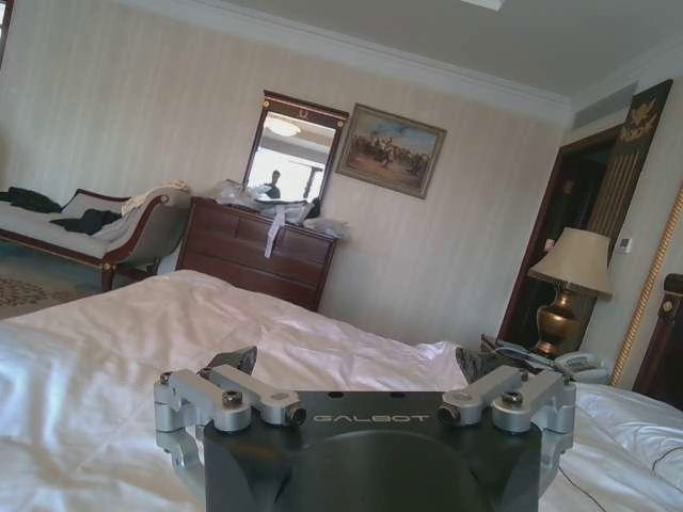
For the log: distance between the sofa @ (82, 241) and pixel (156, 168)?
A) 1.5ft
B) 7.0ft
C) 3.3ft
C
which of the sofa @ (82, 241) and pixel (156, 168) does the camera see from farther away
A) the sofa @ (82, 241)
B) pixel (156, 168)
B
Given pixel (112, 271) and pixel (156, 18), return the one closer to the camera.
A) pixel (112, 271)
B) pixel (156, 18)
A
